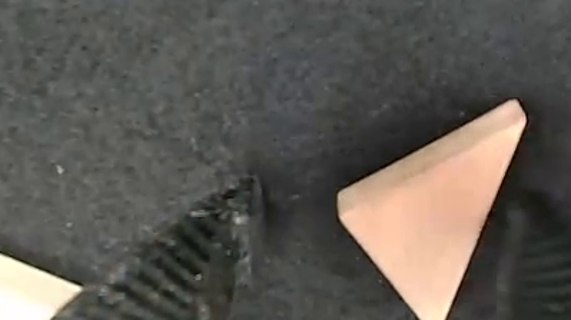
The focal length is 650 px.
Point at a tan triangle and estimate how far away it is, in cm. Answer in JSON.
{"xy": [435, 207], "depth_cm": 10.9}
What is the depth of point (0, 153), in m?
0.12
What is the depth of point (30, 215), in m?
0.13
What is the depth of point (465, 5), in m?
0.11
